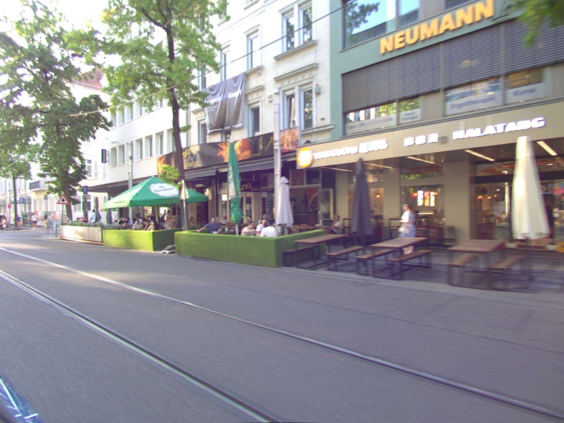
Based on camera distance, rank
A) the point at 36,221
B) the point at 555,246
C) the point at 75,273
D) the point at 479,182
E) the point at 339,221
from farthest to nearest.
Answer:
the point at 36,221 > the point at 339,221 > the point at 479,182 > the point at 555,246 > the point at 75,273

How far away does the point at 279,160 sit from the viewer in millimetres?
12864

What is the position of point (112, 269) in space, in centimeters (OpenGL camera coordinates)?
(-471, -158, -979)

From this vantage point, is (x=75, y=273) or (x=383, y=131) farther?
(x=383, y=131)

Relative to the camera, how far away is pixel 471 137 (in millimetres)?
9110

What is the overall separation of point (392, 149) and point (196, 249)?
7380 mm

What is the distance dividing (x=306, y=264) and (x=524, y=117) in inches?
257

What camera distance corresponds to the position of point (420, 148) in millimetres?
9991

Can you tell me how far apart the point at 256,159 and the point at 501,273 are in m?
9.93

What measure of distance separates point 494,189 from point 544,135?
396 centimetres

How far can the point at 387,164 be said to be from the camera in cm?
1335

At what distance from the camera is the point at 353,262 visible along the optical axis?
1013 centimetres

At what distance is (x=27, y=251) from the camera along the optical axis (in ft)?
52.5

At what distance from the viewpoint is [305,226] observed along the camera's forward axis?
15.3 metres

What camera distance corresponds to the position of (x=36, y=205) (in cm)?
4933

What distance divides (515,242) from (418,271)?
4985 millimetres

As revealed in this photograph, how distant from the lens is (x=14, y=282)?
8029 mm

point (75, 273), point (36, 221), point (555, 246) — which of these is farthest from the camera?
point (36, 221)

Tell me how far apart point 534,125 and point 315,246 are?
5.84 meters

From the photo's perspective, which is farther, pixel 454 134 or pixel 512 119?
pixel 454 134

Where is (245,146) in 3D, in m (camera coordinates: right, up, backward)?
(-1.61, 2.79, -15.43)

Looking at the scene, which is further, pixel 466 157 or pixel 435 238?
pixel 435 238

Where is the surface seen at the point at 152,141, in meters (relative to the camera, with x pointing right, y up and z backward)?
(-9.46, 5.01, -25.75)
